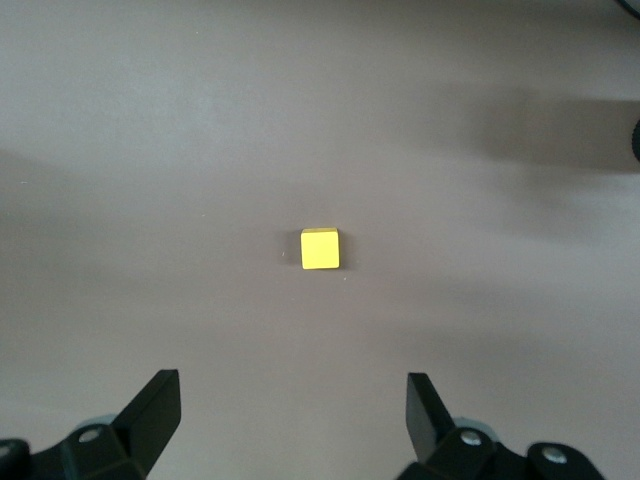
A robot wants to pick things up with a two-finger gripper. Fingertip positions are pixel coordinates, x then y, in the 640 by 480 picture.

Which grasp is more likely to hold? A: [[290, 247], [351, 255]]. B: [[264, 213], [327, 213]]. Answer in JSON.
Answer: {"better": "A", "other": "misses"}

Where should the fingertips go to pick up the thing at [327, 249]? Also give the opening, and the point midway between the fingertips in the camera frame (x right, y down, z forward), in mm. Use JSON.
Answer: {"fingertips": [[296, 247], [345, 245]], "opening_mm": 69, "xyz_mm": [-2, 7, 552]}

